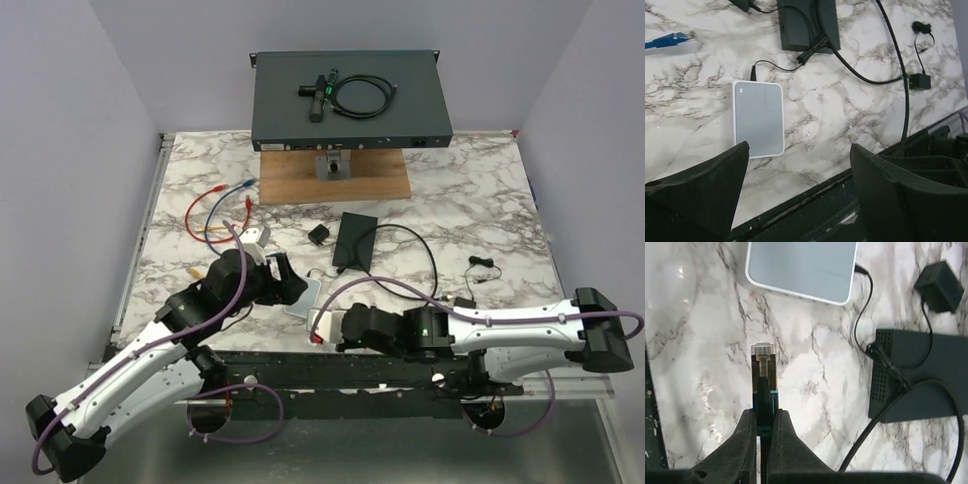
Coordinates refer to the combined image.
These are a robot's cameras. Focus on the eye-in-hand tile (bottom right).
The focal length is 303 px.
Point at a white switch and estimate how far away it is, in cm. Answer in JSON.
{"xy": [801, 251], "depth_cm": 25.0}
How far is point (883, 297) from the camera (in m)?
0.325
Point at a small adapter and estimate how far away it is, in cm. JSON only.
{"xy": [941, 287], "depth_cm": 32.5}
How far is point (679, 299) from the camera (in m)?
0.232
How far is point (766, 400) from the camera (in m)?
0.141
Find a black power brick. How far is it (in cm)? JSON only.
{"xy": [926, 376], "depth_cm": 33.4}
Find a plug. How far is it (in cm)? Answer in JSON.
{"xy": [763, 362], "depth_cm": 13.8}
